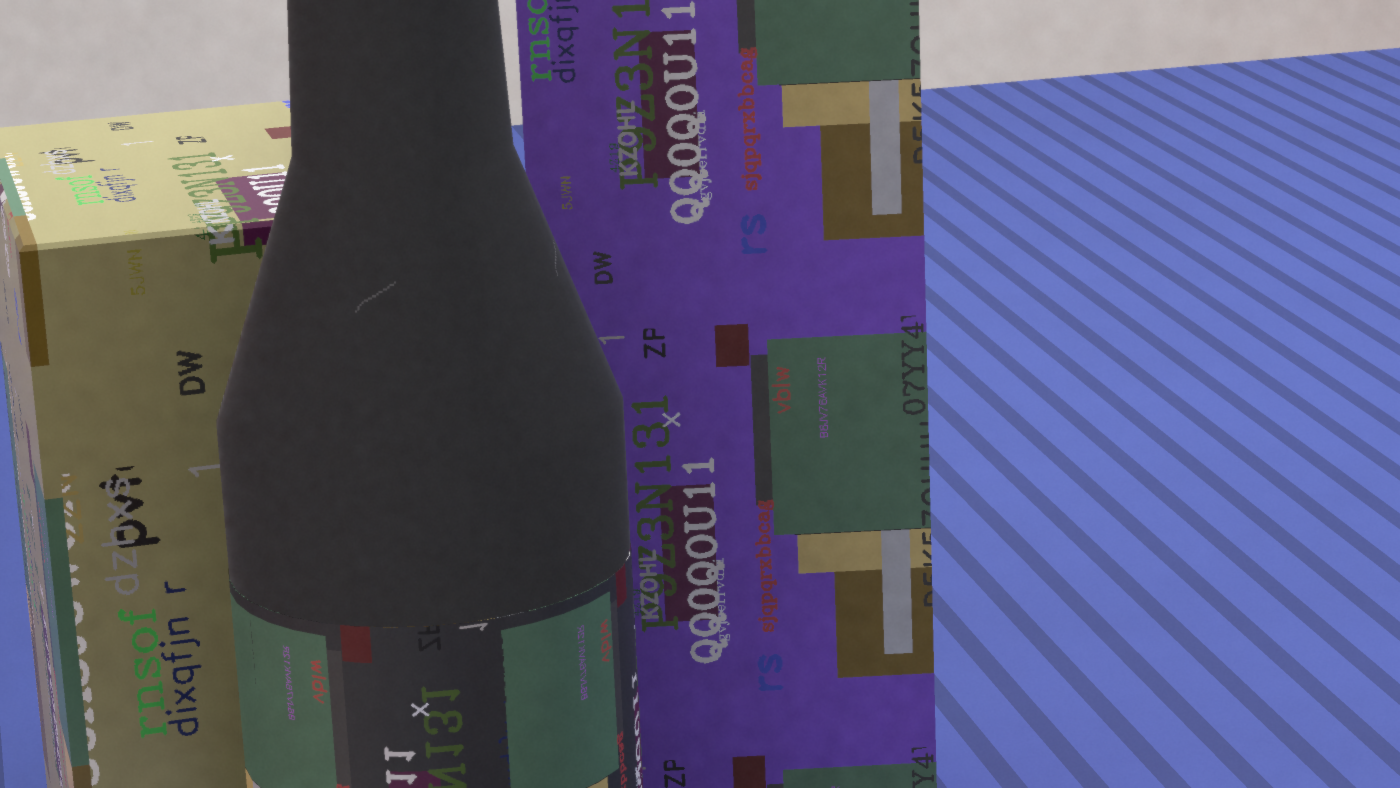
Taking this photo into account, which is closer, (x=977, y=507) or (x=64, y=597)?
(x=64, y=597)

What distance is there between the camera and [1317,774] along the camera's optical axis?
69.8 centimetres

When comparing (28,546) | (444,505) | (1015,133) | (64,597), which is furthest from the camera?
(1015,133)

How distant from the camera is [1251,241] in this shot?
112.3 cm

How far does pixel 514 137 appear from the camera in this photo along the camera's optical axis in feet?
4.357

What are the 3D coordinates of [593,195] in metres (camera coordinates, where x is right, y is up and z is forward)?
(-0.017, 0.031, 0.531)

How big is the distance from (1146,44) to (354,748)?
2.683 meters

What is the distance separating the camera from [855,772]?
56.0 centimetres

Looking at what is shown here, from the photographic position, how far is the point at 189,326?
0.520 meters

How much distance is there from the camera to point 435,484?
0.469m

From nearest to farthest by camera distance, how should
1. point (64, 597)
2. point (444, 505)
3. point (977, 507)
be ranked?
point (444, 505) → point (64, 597) → point (977, 507)

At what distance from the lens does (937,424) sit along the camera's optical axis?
0.941 metres

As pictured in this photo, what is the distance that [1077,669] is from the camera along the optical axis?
0.760m

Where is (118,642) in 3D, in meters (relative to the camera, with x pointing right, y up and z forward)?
(-0.092, -0.039, 0.530)

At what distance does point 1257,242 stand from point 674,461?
611 millimetres

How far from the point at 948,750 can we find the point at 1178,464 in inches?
8.01

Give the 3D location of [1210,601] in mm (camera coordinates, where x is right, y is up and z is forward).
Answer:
(121, -49, 798)

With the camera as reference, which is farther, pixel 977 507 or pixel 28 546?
pixel 977 507

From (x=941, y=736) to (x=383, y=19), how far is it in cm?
30.5

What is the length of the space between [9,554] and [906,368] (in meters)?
0.391

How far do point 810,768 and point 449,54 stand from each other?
152 millimetres

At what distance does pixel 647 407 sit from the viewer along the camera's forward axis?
1.775ft
